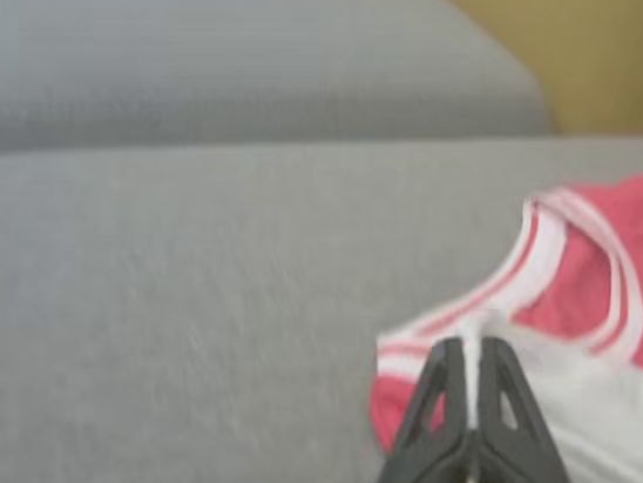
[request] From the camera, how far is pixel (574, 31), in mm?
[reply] 612 mm
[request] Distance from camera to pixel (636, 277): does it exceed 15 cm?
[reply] Yes
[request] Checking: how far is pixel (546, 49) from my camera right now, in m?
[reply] 0.658 m
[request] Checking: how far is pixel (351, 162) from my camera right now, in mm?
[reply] 334 mm
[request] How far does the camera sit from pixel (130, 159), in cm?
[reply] 32.7 cm
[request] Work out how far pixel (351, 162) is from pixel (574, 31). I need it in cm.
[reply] 42.5 cm
